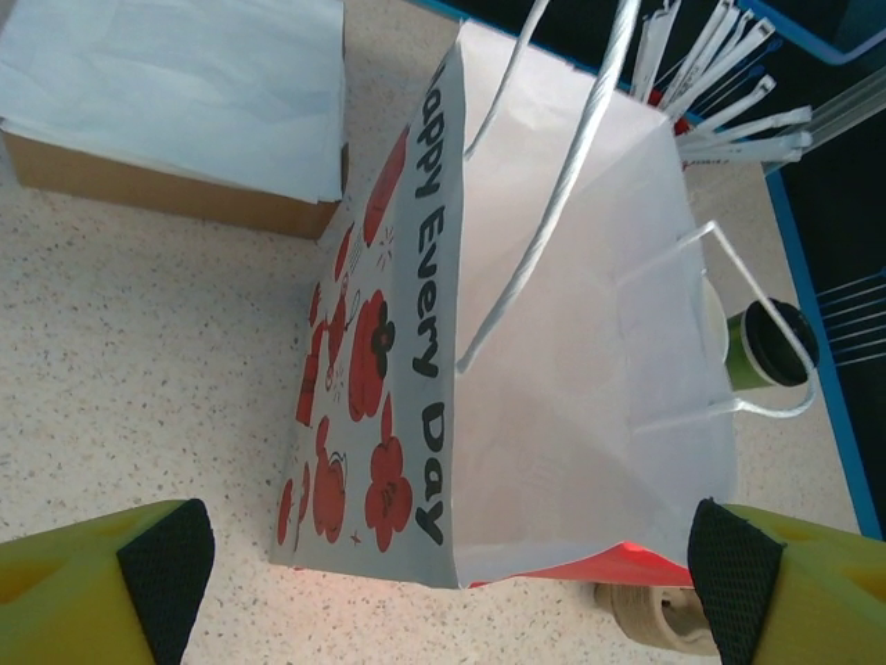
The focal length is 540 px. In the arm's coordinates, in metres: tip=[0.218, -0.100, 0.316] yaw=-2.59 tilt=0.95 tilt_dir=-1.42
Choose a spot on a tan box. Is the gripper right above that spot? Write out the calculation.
Tan box: at (44, 166)
Going straight down, the gripper lands at: (220, 537)
Offset right in the picture ≈ -0.143 m
Offset up in the picture ≈ 0.217 m
Picture right, in the arm's axes = (cos(yaw), sin(yaw)) = (cos(-2.59), sin(-2.59)) = (-0.852, -0.524)
Picture up, in the arm's axes = (-sin(yaw), cos(yaw)) = (0.524, -0.852)
Move = offset right × picture right + offset up × picture up = -0.143 × (-0.852, -0.524) + 0.217 × (0.524, -0.852) = (0.236, -0.110) m
Target = tip + move = (0.218, -0.100) + (0.236, -0.110) = (0.454, -0.210) m
Distance to move = √(0.236² + (-0.110)²) = 0.260 m
Lined up (within 0.02 m)? 0.260 ≥ 0.02, so no
